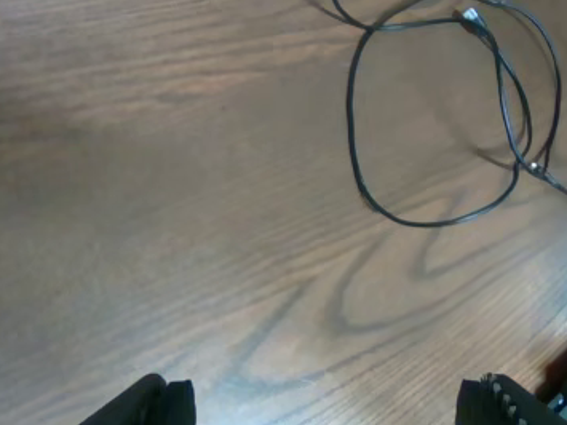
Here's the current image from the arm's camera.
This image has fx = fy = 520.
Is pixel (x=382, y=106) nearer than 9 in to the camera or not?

no

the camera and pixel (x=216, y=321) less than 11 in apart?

no

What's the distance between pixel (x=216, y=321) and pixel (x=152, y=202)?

4.1 in

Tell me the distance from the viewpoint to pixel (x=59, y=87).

16.4 in

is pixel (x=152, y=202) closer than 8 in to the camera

no

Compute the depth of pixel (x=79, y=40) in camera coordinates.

17.1 in

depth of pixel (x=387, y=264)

18.2 in

